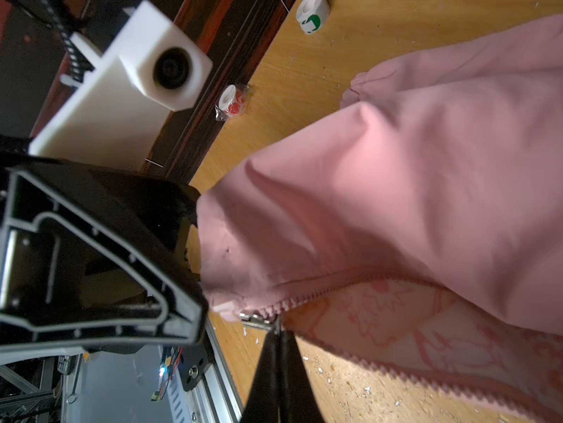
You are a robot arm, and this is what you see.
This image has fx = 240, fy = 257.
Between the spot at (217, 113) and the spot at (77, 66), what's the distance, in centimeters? 41.2 cm
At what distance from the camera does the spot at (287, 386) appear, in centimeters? 6.4 cm
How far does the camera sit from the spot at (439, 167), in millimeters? 111 mm
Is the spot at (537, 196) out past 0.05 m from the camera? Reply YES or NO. YES
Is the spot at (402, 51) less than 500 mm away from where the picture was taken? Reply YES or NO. YES
